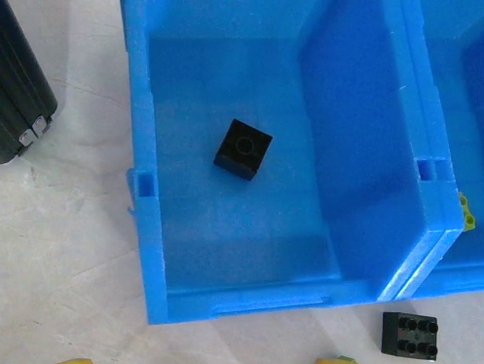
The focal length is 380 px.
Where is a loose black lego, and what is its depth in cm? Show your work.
Location: (410, 335)
Edges: (407, 357), (412, 314)
Size in pixels = sqrt((412 - 407)**2 + (357 - 314)**2) = 43 px
True size ~ 3.0 cm
Distance from the camera = focal length * true size / size in pixels = 380 * 3.0 / 43 = 26.5 cm
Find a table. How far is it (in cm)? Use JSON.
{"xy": [12, 273], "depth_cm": 26.9}
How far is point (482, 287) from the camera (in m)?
0.254
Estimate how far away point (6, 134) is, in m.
0.237
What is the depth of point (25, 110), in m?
0.239
